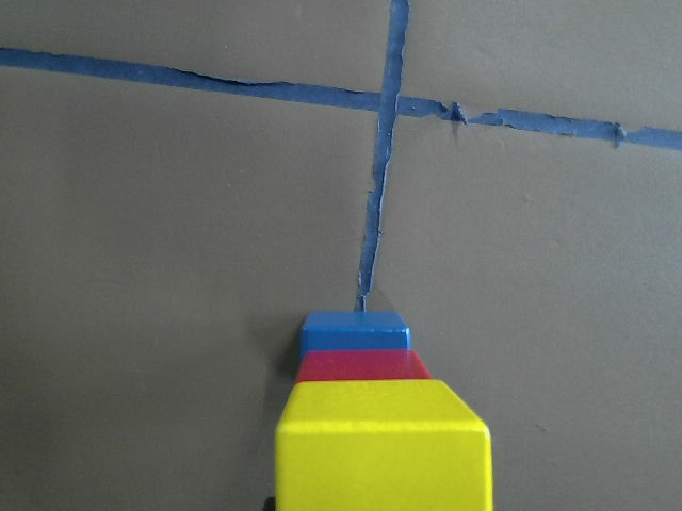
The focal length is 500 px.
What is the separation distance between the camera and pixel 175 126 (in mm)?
269

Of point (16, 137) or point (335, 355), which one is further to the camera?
point (16, 137)

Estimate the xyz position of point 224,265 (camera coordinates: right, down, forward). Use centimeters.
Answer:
(-6.4, 0.4, 27.2)

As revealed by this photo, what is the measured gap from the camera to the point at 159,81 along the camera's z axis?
0.268m

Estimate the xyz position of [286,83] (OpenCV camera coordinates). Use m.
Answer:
(-0.030, -0.095, 0.268)

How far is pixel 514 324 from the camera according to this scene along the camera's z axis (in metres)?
0.275

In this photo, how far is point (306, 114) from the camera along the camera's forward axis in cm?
26.9

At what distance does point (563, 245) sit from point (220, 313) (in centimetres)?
19.3

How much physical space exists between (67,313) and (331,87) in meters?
0.191

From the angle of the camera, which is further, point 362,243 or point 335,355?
point 362,243

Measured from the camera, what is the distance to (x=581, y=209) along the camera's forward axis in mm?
272

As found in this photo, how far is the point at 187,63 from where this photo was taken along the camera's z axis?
0.268 meters

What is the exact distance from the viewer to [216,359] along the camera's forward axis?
274 mm

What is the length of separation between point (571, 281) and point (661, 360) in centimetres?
6.8

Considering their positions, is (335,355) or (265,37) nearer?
(335,355)

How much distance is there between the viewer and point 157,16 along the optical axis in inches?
10.50

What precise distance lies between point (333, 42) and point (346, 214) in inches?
3.67

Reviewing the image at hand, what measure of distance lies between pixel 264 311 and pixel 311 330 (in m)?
0.060

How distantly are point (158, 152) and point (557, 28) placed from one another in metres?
0.227

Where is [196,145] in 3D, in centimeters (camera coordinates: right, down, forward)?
(-7.9, -6.2, 27.0)

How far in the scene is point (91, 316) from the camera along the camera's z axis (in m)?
0.273
